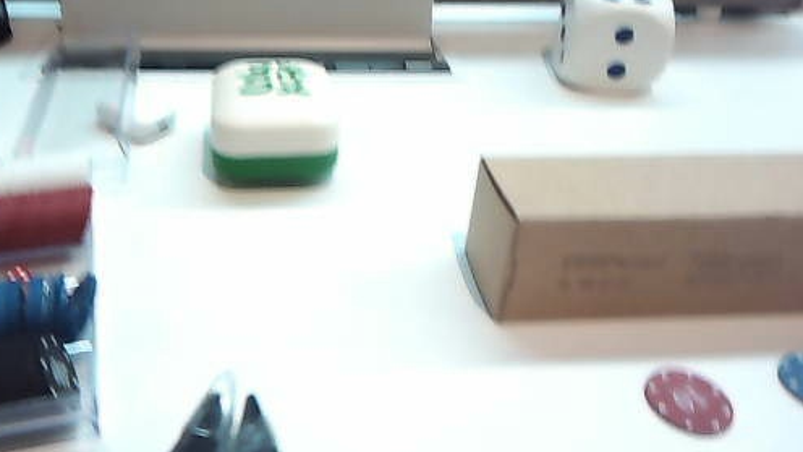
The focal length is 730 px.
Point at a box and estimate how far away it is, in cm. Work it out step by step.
Position in the image: (635, 234)
Opposite edges: (633, 155), (636, 316)
Size in the image = sqrt((636 - 633)^2 + (316 - 155)^2) = 161 px
True size ≈ 8.7 cm
Distance from the camera = focal length * true size / size in the image = 730 * 8.7 / 161 = 39.4 cm
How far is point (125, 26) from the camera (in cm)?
73.0
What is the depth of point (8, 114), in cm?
58.3
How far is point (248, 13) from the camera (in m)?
0.730
